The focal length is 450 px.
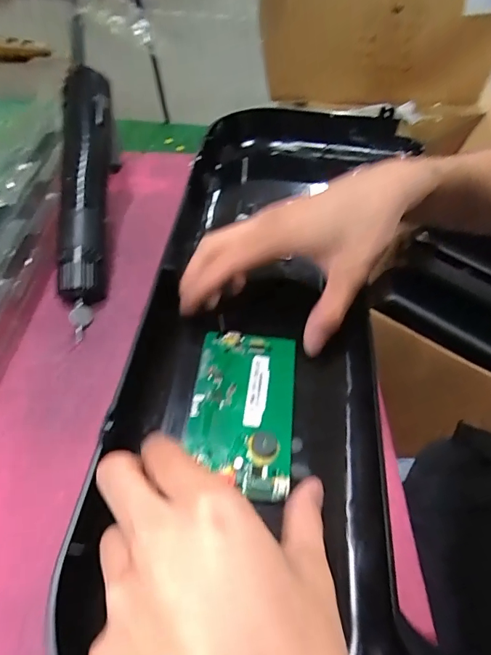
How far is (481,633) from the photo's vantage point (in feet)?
0.959

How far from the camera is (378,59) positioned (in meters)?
1.027

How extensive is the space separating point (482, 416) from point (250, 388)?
47.0 centimetres

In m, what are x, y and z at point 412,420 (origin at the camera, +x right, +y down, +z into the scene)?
(0.241, 0.135, 0.654)

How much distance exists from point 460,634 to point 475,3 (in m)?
1.155

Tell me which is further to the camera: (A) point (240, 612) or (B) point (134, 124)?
(B) point (134, 124)

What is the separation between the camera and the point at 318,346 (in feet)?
0.971

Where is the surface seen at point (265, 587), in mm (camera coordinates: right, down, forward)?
(6, 82, 144)

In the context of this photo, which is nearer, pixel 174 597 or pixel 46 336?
pixel 174 597

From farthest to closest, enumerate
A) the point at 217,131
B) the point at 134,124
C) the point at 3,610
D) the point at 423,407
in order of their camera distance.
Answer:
the point at 423,407, the point at 134,124, the point at 217,131, the point at 3,610

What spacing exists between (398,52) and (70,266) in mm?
1005

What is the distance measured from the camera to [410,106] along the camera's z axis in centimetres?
103.2

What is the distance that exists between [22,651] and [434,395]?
1.894 feet

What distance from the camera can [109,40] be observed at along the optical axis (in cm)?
41.2

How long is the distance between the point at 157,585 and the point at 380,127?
446 mm

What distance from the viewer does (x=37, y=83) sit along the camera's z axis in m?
0.423

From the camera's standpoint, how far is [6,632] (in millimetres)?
206

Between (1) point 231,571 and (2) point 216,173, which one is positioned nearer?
(1) point 231,571

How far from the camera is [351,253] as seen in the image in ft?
0.936

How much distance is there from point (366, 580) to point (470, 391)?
0.479 meters

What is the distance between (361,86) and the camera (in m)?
1.091

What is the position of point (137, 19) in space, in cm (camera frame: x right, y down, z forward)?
(-9.1, -26.0, 38.2)

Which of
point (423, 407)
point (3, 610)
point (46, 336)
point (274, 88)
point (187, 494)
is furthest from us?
point (274, 88)
